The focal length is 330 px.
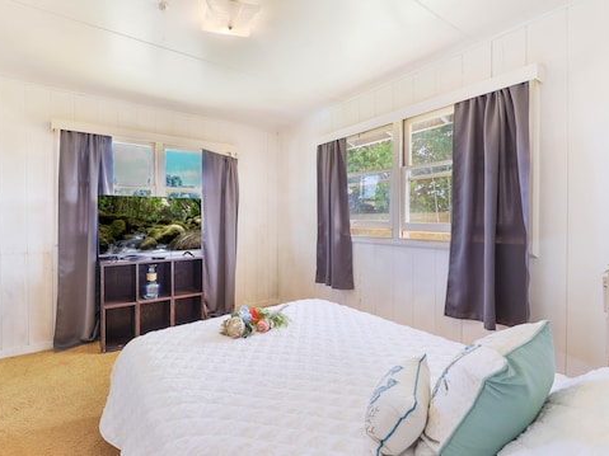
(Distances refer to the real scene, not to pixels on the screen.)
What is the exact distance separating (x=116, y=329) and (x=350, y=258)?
2.49 meters

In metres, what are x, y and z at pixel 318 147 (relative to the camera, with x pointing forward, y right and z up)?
(3.68, 0.13, 0.90)

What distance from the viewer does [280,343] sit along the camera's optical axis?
172 centimetres

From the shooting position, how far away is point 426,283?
2.76 meters

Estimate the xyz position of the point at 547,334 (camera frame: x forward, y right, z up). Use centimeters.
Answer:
(103, 69, -31)

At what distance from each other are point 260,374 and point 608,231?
2022 millimetres

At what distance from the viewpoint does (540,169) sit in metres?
2.20

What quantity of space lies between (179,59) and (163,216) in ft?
5.15

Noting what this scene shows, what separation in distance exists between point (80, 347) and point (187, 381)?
2.38 m

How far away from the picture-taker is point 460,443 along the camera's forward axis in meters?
0.81

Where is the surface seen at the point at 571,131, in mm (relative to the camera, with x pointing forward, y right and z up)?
(2096, 1539, 565)

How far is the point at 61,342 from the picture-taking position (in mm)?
2805

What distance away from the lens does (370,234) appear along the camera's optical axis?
3.22m

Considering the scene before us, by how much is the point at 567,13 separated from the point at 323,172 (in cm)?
210

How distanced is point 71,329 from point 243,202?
2.30 m

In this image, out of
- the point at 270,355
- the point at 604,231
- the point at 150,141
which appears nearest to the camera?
the point at 270,355

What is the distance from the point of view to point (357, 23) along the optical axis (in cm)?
211

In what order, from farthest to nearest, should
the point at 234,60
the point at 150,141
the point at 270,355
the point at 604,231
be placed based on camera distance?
the point at 150,141 > the point at 234,60 > the point at 604,231 > the point at 270,355

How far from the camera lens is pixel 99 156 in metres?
2.98

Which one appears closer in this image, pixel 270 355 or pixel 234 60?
pixel 270 355

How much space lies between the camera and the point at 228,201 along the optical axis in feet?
12.5

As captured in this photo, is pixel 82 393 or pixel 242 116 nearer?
pixel 82 393
